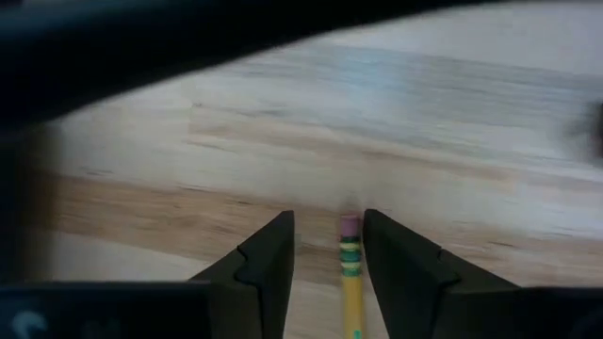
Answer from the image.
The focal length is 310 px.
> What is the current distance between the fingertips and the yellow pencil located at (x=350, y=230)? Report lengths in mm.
7 millimetres
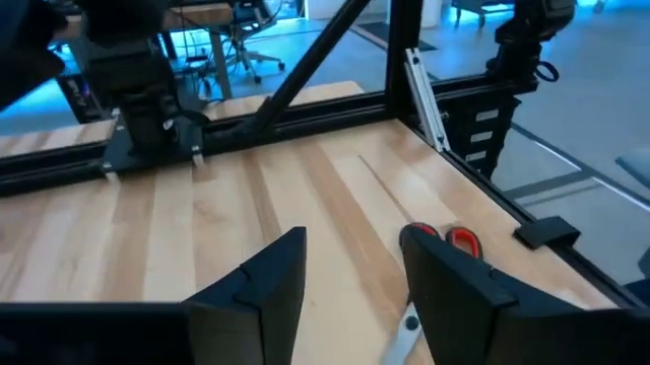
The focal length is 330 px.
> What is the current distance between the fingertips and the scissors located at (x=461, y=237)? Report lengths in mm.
240 millimetres
